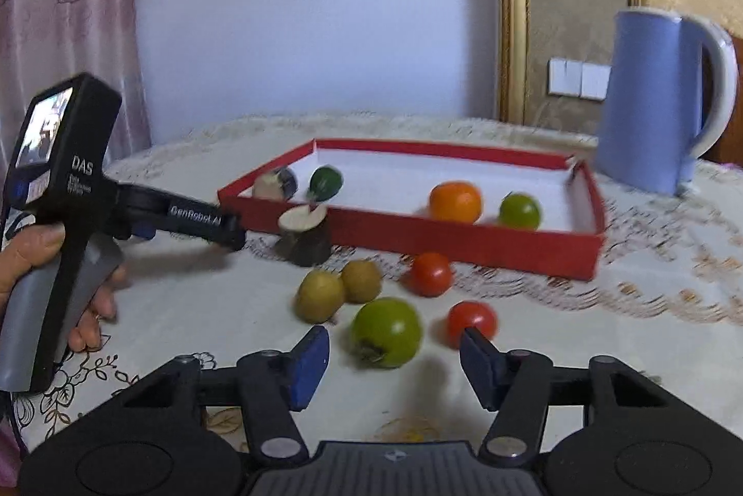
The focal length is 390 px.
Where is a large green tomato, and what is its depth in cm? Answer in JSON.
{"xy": [387, 333], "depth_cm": 17.0}
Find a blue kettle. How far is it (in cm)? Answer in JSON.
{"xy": [661, 100], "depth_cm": 35.1}
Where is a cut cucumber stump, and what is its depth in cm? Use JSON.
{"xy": [304, 234], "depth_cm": 25.3}
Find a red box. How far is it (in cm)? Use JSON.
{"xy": [450, 237], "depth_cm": 25.6}
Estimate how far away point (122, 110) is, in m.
1.071
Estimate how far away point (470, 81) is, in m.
0.973
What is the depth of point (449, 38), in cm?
93.1
